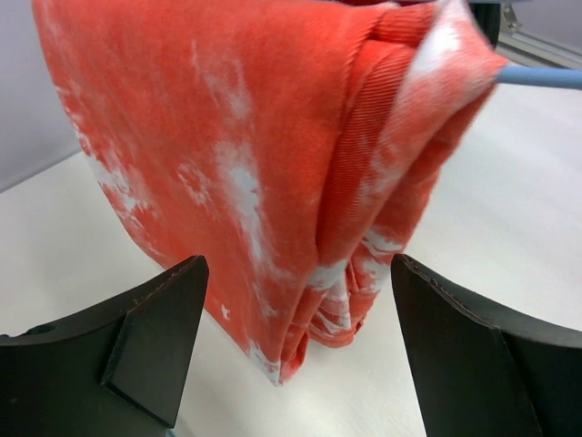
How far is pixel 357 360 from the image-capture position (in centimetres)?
37.3

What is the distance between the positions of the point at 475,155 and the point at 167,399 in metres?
0.536

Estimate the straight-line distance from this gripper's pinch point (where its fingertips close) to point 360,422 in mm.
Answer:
269

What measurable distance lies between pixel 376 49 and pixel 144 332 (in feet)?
0.310

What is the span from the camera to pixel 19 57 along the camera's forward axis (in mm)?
471

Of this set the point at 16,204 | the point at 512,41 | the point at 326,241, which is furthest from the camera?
the point at 512,41

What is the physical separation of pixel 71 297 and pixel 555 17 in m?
0.933

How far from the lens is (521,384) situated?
0.061 metres

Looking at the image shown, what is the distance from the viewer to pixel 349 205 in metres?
0.117

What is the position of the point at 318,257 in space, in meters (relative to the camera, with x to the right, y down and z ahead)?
(0.009, 0.015, 0.141)

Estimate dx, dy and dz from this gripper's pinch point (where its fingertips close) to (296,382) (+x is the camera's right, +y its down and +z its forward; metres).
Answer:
(0.000, 0.149, 0.215)

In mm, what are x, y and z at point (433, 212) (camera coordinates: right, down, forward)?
(183, -9, 470)

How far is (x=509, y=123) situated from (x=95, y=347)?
639 millimetres

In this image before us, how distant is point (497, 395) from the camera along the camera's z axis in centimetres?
6.9

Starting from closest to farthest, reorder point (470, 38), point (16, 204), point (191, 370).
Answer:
1. point (470, 38)
2. point (191, 370)
3. point (16, 204)

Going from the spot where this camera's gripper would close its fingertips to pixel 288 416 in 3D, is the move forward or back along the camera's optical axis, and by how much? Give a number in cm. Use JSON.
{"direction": "forward", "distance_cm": 19.8}

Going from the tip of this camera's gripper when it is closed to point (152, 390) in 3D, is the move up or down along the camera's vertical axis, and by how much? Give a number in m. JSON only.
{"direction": "down", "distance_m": 0.027}

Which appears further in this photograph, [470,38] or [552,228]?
[552,228]

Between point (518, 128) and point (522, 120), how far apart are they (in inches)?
0.87

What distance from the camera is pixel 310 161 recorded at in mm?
112

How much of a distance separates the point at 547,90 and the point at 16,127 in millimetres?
844

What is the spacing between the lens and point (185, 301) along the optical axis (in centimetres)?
12.2

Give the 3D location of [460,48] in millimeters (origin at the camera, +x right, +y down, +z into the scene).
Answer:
(39, -40, 82)

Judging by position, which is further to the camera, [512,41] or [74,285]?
[512,41]

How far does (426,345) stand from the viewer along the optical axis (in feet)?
0.356

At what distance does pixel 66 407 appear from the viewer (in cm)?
6.4
